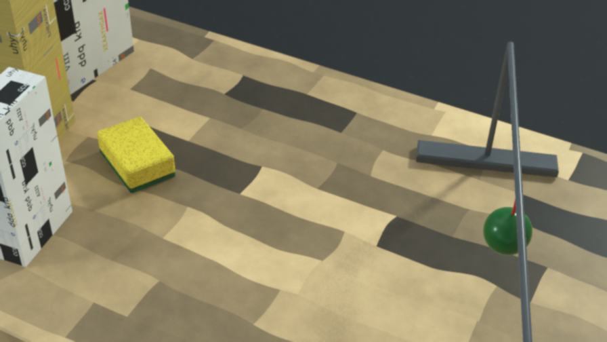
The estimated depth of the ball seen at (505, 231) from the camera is 78 cm.
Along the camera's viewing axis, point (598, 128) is 224 cm out.
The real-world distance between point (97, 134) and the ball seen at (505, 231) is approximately 48 cm.
